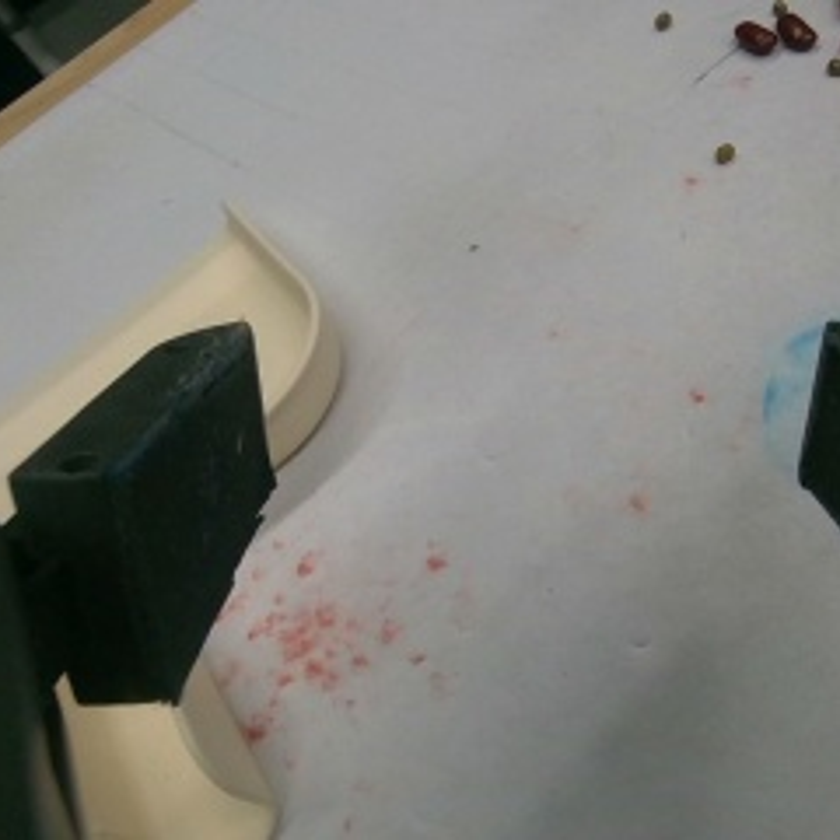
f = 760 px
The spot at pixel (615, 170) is 0.000 m above the work surface.
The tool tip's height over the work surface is 0.062 m.
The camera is 0.146 m above the work surface.
